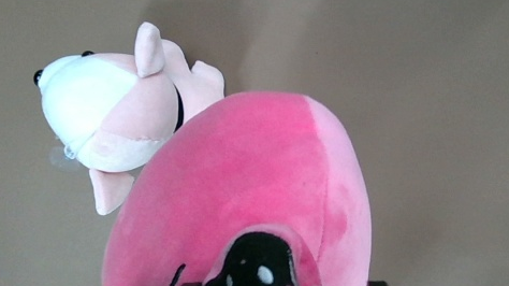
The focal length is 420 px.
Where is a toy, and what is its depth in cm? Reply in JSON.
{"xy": [248, 206], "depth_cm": 16.5}
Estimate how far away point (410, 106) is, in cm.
50.7
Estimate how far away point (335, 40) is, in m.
0.477
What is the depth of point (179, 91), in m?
0.412
